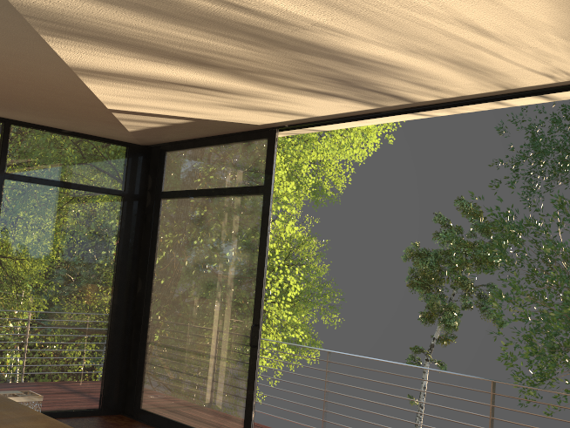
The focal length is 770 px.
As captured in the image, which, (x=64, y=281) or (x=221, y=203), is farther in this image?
(x=64, y=281)

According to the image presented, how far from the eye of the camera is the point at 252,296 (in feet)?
19.2

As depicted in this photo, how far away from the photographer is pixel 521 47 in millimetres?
2933

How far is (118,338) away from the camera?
23.2 feet

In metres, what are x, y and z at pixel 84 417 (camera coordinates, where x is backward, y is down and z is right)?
(-6.79, 1.78, -1.76)

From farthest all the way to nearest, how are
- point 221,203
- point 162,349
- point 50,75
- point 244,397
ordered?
point 162,349 → point 221,203 → point 244,397 → point 50,75

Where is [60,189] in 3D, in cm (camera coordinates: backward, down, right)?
(-672, -21, -196)

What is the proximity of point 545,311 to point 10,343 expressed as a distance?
21.9 ft

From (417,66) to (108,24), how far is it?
4.81 ft

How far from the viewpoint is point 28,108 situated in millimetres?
5177

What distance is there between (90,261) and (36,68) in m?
3.89

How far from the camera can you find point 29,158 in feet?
21.5

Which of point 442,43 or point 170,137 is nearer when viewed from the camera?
point 442,43

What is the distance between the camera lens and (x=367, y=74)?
347cm

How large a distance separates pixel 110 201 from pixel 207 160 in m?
1.13

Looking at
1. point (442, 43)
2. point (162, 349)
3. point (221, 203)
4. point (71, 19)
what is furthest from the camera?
point (162, 349)

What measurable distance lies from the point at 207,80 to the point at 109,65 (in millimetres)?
572

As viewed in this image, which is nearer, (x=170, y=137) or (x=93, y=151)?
(x=170, y=137)

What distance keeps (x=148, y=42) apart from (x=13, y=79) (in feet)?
4.58

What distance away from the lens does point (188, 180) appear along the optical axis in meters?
6.70

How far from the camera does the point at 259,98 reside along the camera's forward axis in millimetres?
4189

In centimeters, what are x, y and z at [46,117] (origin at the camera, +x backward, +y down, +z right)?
(-567, -71, -176)

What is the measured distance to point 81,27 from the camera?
2.36 m
